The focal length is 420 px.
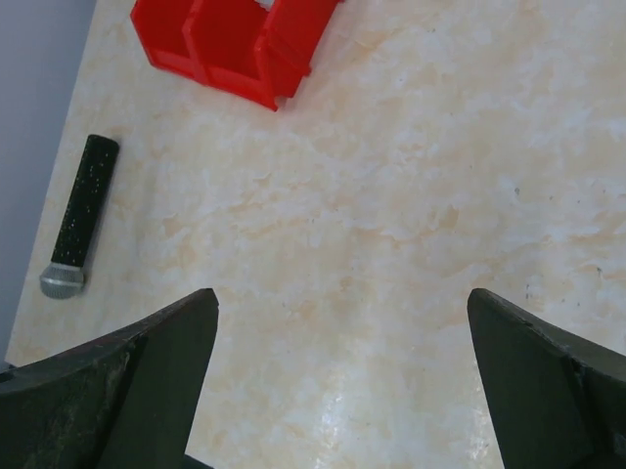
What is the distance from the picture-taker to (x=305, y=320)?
41.1cm

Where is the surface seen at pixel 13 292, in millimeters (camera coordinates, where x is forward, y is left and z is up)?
(765, 508, -99)

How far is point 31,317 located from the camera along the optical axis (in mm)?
686

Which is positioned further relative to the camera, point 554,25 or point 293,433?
point 293,433

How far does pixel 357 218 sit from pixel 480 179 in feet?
0.39

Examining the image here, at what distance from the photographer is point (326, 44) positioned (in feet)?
1.52

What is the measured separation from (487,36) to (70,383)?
0.40m

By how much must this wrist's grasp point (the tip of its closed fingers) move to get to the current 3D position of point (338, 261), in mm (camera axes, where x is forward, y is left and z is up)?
(255, -15, -4)

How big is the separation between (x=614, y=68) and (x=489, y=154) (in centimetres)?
11.0

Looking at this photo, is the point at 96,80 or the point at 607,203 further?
the point at 96,80

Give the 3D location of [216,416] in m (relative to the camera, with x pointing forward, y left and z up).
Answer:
(0.450, 0.099, -0.191)

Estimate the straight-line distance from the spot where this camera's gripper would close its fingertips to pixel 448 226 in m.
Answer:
0.23

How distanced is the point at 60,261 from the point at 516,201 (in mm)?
573

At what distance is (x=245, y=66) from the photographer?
52.2 cm

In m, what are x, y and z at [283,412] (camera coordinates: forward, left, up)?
(0.407, 0.028, -0.171)

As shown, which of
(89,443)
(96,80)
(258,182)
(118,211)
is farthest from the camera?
(96,80)

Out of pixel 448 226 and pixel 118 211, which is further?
pixel 118 211

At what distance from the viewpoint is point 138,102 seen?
641mm

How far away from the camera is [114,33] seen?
0.72 meters

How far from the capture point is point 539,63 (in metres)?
0.33

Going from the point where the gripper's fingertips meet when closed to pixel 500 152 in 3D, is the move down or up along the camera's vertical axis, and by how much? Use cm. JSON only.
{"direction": "up", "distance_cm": 8.9}

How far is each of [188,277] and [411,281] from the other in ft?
0.91

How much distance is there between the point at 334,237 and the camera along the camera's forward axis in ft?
1.35

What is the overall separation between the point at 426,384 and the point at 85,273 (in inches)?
20.14

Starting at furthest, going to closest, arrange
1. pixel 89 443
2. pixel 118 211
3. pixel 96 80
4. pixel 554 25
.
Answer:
pixel 96 80 → pixel 118 211 → pixel 554 25 → pixel 89 443

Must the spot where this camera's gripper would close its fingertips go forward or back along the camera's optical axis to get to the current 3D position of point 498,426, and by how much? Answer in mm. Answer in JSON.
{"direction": "back", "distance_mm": 34}

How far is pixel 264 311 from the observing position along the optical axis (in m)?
0.44
